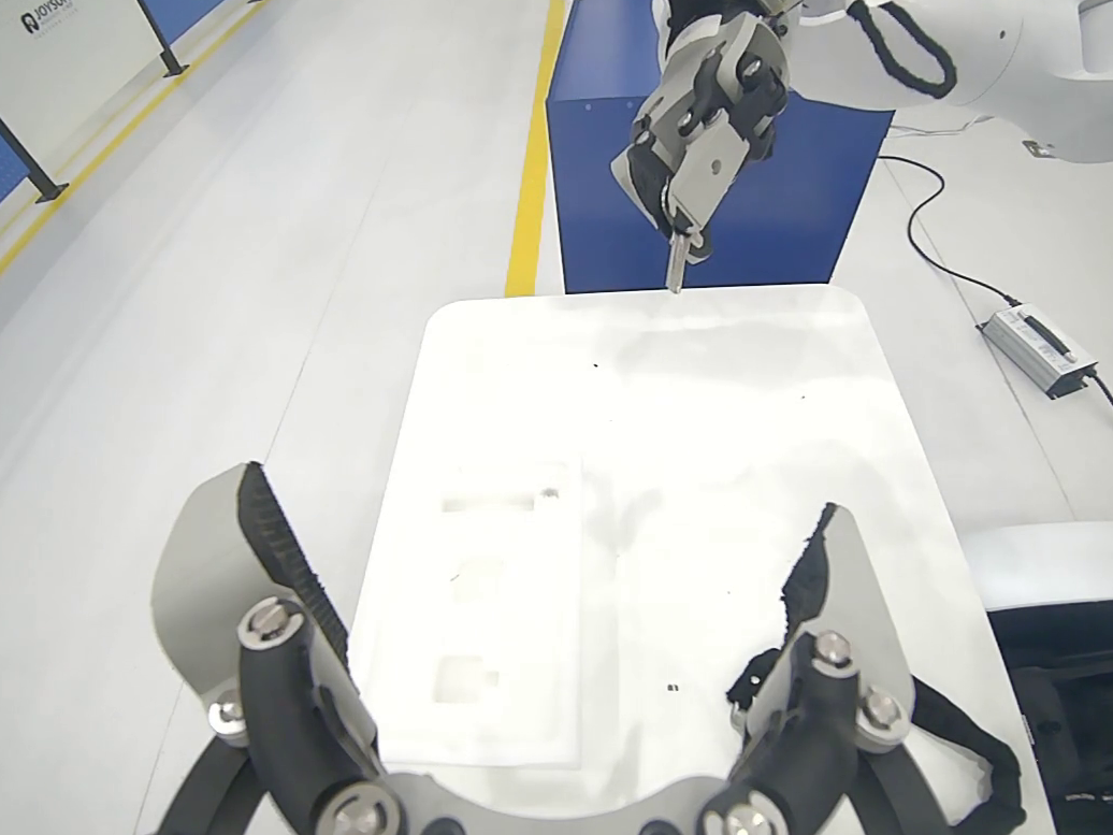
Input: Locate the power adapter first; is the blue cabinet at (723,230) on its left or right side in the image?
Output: Left
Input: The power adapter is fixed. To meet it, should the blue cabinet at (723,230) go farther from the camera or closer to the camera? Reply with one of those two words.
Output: Farther
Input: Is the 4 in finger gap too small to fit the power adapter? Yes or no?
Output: Yes
